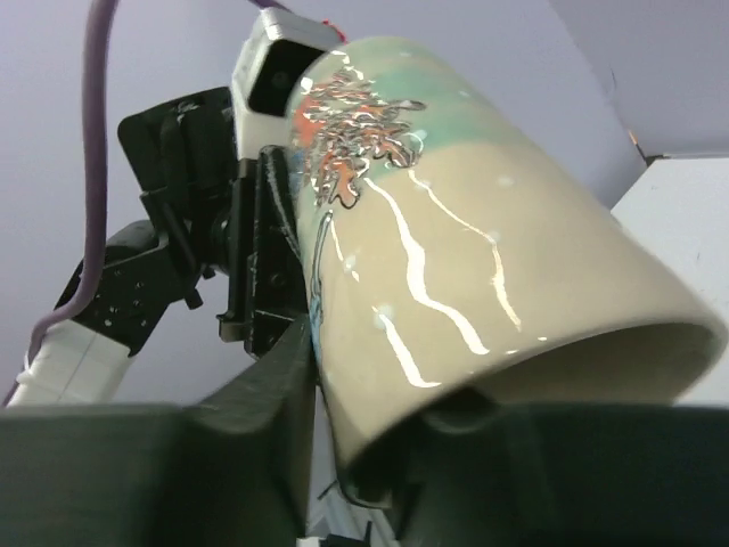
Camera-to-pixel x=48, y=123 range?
Close to 522 mm.
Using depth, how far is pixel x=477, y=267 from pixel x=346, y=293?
About 28 mm apart.
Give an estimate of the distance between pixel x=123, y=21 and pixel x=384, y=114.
542 mm or so.
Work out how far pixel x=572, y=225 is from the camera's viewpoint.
Its depth is about 84 mm.
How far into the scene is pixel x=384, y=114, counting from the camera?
Depth: 115 mm.
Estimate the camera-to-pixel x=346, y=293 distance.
It's about 94 mm away.
